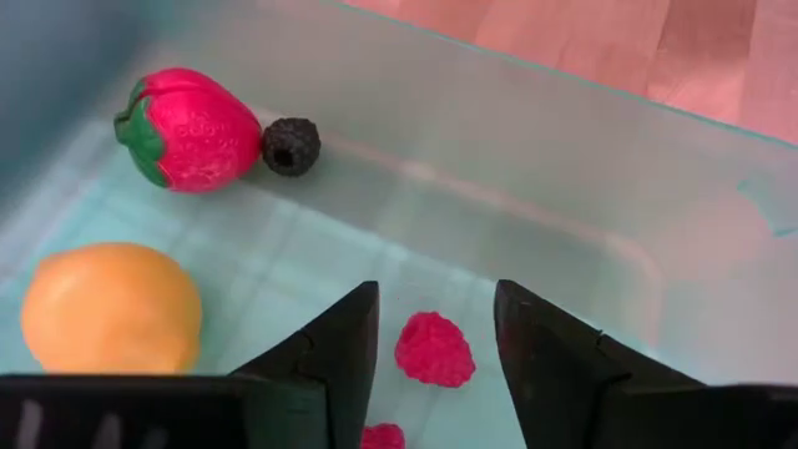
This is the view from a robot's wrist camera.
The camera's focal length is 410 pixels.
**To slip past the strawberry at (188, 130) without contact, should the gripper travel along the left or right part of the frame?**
right

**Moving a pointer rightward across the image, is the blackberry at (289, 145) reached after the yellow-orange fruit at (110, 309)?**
yes

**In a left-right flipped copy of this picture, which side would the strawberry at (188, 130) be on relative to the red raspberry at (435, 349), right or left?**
right

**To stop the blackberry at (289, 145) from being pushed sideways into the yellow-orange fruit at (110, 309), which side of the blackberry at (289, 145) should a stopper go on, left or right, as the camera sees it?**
left

